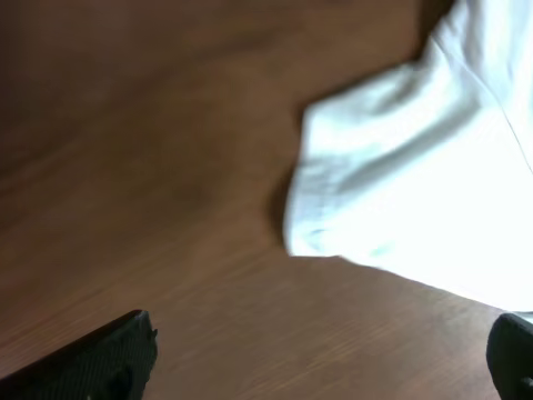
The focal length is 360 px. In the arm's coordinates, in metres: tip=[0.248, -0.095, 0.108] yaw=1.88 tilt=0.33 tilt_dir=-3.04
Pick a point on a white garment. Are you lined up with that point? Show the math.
White garment: at (485, 183)
Spot straight below the gripper: (307, 237)
Gap right in the image ≈ 0.106 m
Gap up in the image ≈ 0.031 m
Image right, in the arm's axes = (cos(yaw), sin(yaw)) = (cos(1.88), sin(1.88)) = (-0.304, 0.953)
Image up, in the arm's axes = (-sin(yaw), cos(yaw)) = (-0.953, -0.304)
Move = gap right × image right + gap up × image up = 0.106 × (-0.304, 0.953) + 0.031 × (-0.953, -0.304) = (-0.062, 0.092) m
New position = tip + move = (0.248, -0.095) + (-0.062, 0.092) = (0.186, -0.003) m
Distance to move = √((-0.062)² + 0.092²) = 0.111 m
Lined up (within 0.02 m)? 0.111 ≥ 0.02, so no
